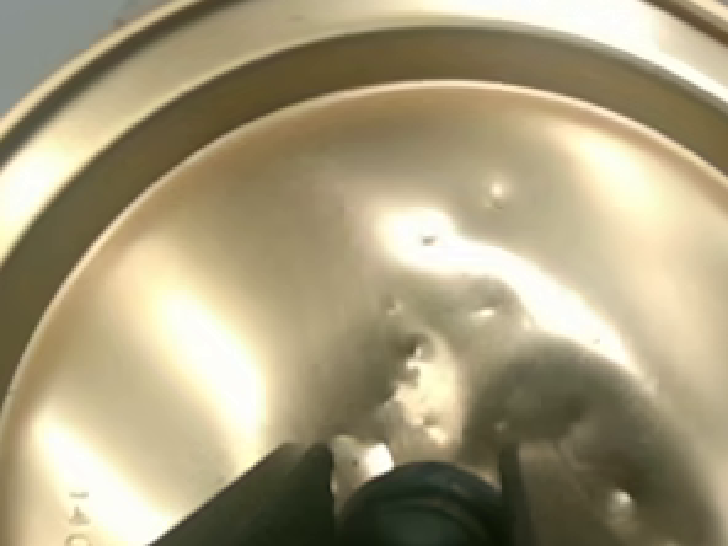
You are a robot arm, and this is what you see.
Judge whether the spot at pixel (507,350) lies more than 8.6 cm away from the camera.

Yes

Judge whether the spot at pixel (62,451) lies more than 30 cm away from the camera.

No

Judge whether the spot at pixel (530,379) lies more than 20 cm away from the camera.

No

Judge whether the spot at pixel (207,389) lies more than 9 cm away from the camera.

Yes

Judge whether the spot at pixel (721,92) lies more than 20 cm away from the camera.

No

